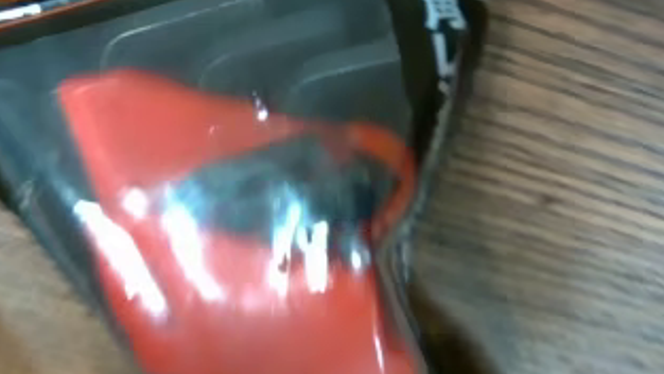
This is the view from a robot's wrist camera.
Compare the depth of the point at (323, 52) and the point at (637, 275); which is closer to the camera?
Answer:
point at (323, 52)
Depth to the point at (92, 317), please. Give it in cm. Leave out the unit.
Answer:
11.1
Which one's nearer, the point at (247, 222) or the point at (535, 270)?
Answer:
point at (247, 222)
I'd like to know the distance between the point at (535, 270) and the point at (247, 222). Give it in cm. Leave out the unit.
Answer:
4.8
